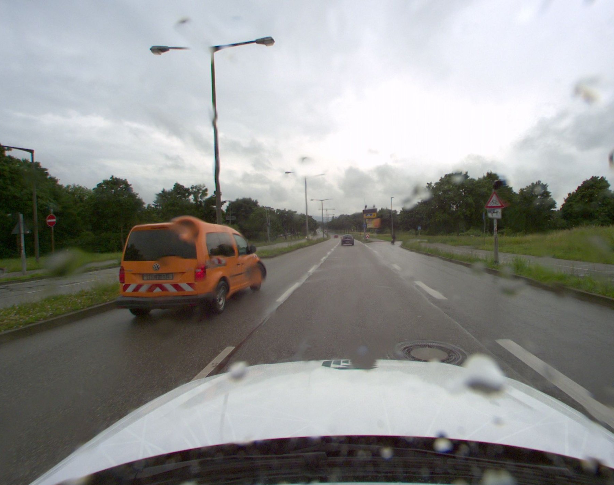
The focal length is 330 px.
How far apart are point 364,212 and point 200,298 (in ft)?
183

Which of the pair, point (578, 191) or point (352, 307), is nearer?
point (352, 307)

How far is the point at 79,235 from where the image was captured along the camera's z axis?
57624mm

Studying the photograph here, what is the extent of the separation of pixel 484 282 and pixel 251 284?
6.60 metres

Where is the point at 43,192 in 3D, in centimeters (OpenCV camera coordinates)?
(-3053, -581, 4277)

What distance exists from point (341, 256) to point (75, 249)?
1891 inches

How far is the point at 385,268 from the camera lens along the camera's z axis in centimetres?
1395

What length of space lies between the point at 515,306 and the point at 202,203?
210ft

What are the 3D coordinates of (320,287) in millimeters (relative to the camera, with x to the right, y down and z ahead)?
(403, 1209, 9077)

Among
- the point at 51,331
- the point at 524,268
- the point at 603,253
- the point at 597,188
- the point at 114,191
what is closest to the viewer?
the point at 51,331

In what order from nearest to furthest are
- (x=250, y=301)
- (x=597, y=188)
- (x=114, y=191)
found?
1. (x=250, y=301)
2. (x=114, y=191)
3. (x=597, y=188)

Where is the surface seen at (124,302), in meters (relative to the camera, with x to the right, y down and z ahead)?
(-2.67, 0.87, 5.31)

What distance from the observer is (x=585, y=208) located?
195 ft

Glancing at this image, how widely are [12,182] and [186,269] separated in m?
47.7

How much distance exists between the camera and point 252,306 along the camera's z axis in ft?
23.4

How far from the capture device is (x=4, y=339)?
18.0 feet

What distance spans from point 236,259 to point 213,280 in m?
1.19

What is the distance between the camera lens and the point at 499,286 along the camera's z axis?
851cm

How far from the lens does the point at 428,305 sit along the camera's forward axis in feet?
21.7

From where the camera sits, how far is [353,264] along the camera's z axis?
621 inches

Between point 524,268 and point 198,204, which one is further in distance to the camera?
point 198,204

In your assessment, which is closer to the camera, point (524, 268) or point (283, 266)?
point (524, 268)

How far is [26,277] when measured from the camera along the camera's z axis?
16349 mm
